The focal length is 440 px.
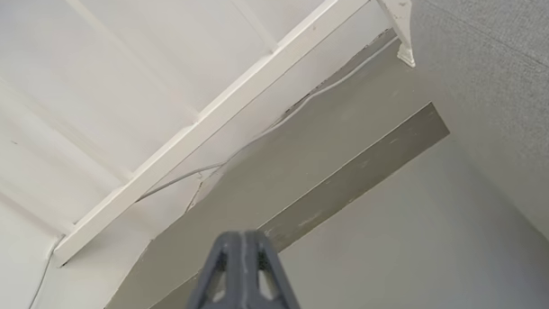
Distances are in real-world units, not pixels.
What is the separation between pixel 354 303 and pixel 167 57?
68.0 centimetres

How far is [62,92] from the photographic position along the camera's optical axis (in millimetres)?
994

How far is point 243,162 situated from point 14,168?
50.0cm

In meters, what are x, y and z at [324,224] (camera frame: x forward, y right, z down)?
(0.798, 0.090, 0.128)

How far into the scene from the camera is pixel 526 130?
0.310 metres

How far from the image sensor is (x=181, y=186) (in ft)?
3.700

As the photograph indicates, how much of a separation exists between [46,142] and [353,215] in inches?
26.71

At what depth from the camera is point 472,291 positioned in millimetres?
542

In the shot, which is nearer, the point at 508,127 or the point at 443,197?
the point at 508,127

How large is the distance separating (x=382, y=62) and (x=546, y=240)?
1.604 feet

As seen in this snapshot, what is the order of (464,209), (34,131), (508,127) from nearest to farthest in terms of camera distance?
(508,127), (464,209), (34,131)

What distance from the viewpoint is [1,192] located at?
847 mm

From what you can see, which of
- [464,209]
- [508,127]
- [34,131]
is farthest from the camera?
[34,131]

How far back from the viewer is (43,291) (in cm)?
90.2

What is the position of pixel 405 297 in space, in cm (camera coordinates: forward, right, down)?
(59.3, 17.6, 19.3)

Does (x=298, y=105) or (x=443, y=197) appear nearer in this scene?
(x=443, y=197)

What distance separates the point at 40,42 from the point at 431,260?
2.937 ft

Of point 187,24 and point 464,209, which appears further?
point 187,24

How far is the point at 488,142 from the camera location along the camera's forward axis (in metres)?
0.396

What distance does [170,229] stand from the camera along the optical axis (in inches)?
41.72

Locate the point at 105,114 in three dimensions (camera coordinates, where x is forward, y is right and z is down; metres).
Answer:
(1.052, -0.408, -0.096)

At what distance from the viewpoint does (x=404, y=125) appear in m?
0.746
